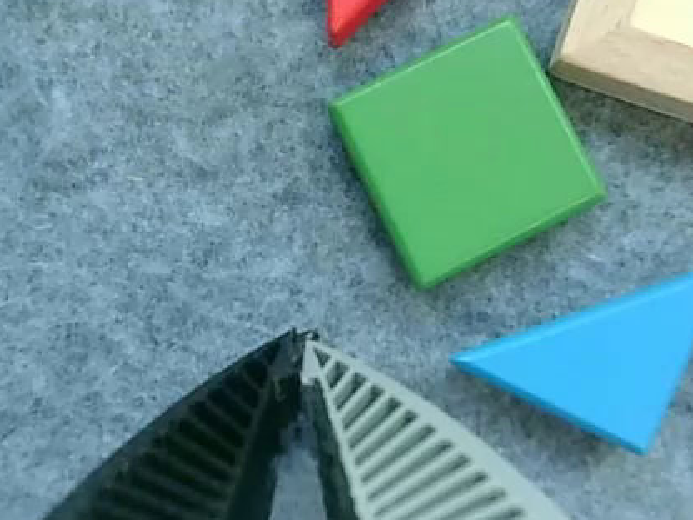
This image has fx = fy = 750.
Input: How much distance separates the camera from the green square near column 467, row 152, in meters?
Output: Approx. 0.125 meters
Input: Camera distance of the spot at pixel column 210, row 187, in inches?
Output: Approx. 5.4 inches
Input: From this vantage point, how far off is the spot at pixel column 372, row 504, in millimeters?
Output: Approx. 89 millimeters
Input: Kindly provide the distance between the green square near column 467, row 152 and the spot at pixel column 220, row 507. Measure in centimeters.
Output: Approx. 6.8 centimeters
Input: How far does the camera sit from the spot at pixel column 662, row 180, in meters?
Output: Approx. 0.133 meters
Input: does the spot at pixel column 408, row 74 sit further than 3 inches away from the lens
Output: Yes
